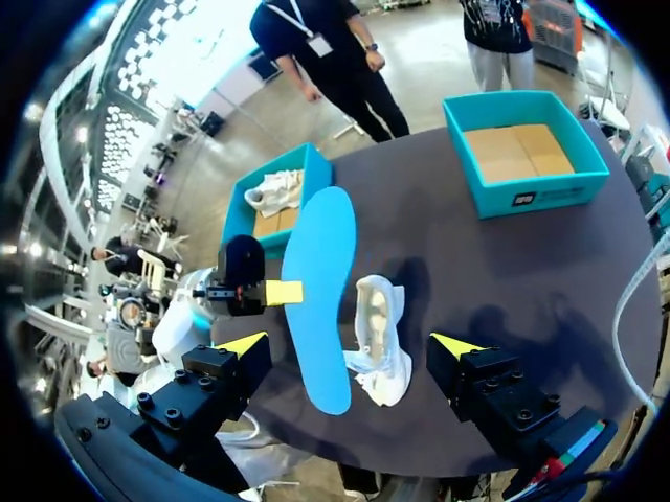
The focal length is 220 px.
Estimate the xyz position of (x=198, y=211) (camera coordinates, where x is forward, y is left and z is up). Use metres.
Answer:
(3.135, 2.639, 0.792)

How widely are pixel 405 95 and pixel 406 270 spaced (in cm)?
216.1

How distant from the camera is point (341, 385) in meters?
0.20

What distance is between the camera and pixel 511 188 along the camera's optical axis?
0.32 metres

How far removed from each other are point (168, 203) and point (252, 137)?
3723 millimetres

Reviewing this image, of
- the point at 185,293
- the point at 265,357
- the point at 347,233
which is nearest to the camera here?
the point at 265,357

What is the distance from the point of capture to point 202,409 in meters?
0.04

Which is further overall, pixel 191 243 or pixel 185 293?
pixel 191 243

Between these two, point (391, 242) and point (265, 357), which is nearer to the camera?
point (265, 357)

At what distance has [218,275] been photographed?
269 millimetres

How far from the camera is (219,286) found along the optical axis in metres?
0.24

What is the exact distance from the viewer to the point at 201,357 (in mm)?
63

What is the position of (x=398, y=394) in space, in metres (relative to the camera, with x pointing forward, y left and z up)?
(0.386, -0.101, -0.286)

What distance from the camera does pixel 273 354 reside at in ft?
2.03

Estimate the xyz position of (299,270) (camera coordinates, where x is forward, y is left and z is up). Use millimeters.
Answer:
(226, 52, -14)

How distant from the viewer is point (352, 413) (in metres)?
0.46

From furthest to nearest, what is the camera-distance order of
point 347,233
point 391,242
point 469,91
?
point 469,91 → point 391,242 → point 347,233

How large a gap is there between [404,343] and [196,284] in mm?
436

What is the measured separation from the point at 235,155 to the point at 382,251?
362.6cm

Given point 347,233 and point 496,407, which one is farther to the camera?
point 347,233

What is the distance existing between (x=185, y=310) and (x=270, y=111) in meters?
3.86

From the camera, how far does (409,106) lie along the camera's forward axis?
5.612 feet

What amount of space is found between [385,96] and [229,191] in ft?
8.30
